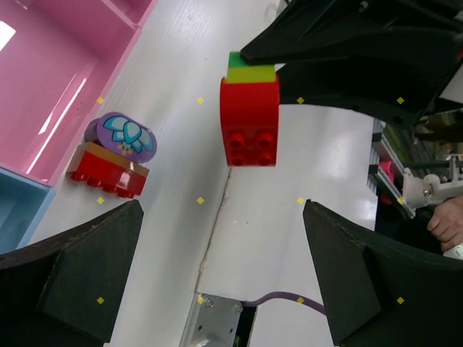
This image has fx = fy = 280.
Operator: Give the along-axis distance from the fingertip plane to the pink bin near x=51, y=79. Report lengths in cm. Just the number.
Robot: 14.7
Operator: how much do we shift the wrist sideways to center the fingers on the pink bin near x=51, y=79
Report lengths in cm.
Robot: left by 15.7
